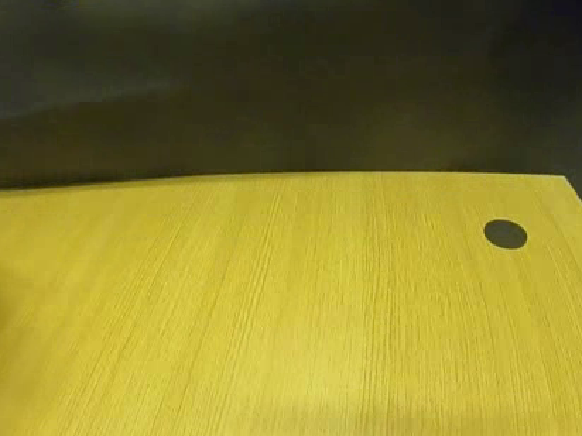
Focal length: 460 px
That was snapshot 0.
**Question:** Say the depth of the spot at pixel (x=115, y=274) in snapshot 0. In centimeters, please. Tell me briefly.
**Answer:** Looks like 54 cm.

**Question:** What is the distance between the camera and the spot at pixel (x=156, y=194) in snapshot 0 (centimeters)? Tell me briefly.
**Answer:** Roughly 70 cm from the viewpoint.

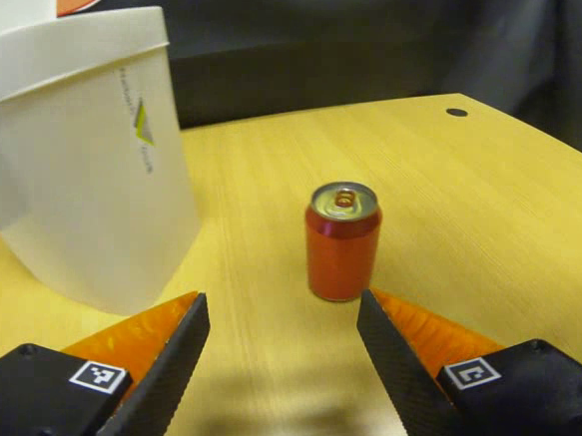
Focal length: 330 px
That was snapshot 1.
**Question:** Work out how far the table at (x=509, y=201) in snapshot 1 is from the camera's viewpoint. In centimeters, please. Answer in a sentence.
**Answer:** The table at (x=509, y=201) in snapshot 1 sits about 38 cm away.

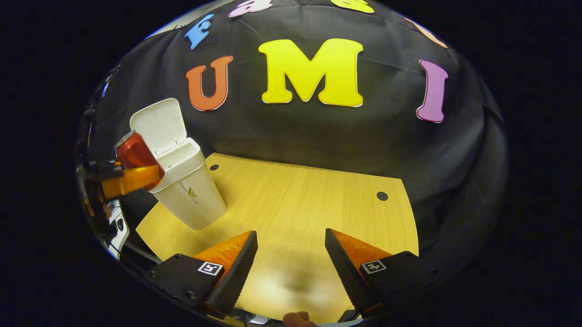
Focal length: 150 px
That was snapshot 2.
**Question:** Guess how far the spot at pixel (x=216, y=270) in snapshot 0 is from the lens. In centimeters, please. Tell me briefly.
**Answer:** 54 cm.

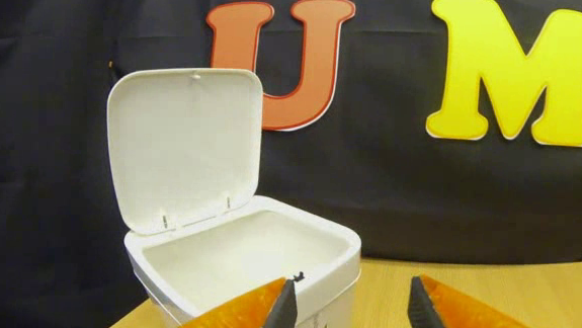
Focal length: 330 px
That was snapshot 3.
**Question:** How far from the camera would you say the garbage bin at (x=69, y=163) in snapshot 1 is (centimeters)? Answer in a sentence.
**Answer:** It's 17 cm away.

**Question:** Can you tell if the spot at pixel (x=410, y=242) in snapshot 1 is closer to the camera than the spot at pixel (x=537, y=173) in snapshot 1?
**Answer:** yep

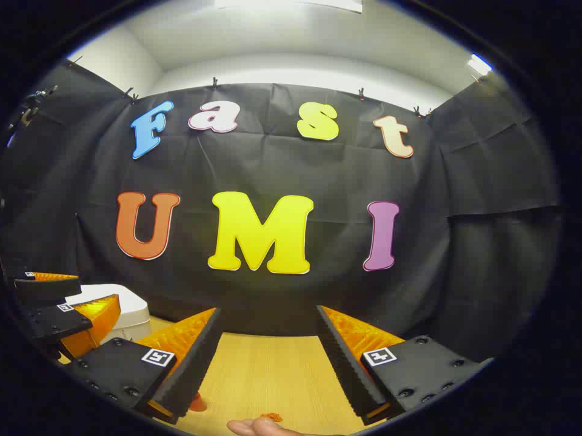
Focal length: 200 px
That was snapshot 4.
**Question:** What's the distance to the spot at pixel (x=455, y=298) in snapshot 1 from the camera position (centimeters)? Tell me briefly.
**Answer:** 28 cm, roughly.

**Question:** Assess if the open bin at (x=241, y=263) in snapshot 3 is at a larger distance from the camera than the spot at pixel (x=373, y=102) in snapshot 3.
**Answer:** nope

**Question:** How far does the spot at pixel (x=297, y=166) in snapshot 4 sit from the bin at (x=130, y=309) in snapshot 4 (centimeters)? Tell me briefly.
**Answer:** Around 78 cm.

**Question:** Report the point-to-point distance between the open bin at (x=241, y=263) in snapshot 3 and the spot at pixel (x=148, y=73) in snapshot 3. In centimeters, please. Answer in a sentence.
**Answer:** I get 28 cm.

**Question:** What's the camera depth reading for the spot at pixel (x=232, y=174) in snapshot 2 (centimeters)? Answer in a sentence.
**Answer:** It's about 71 cm away.

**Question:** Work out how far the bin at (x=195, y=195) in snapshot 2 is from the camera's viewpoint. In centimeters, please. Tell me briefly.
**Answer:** Around 37 cm.

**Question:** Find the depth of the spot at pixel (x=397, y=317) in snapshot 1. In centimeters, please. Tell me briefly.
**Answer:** 13 cm or so.

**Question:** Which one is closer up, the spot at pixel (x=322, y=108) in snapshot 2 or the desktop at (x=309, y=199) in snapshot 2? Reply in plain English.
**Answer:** The spot at pixel (x=322, y=108) in snapshot 2, by the look of it.

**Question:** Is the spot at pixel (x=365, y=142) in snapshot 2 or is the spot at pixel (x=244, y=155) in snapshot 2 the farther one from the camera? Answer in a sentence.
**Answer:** The spot at pixel (x=244, y=155) in snapshot 2 is further.

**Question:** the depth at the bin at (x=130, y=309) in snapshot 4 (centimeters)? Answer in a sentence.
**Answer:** The depth is 27 cm.

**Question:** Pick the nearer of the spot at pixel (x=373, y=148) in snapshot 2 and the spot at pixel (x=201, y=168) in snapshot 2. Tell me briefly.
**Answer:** Going with the spot at pixel (x=201, y=168) in snapshot 2.

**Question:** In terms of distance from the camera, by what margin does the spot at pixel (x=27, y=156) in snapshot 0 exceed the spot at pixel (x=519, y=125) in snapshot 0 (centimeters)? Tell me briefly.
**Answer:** Just about 11 cm.

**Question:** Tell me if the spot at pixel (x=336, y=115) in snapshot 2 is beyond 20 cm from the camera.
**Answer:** yep

